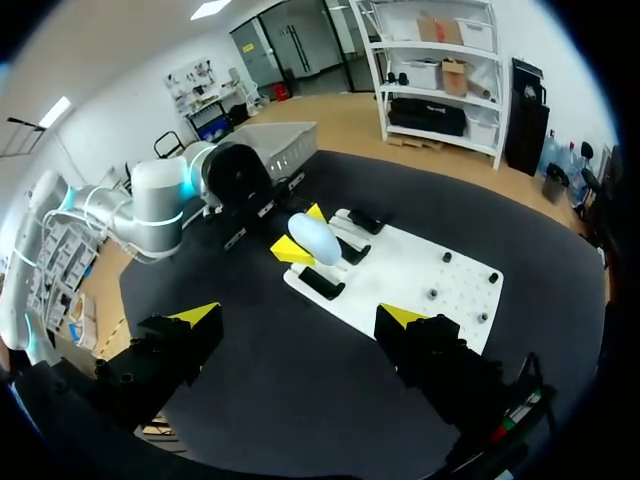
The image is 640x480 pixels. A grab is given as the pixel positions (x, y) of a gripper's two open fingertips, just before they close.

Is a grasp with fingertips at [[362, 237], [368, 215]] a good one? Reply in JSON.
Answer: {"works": true}

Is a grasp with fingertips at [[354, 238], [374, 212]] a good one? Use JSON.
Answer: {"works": true}

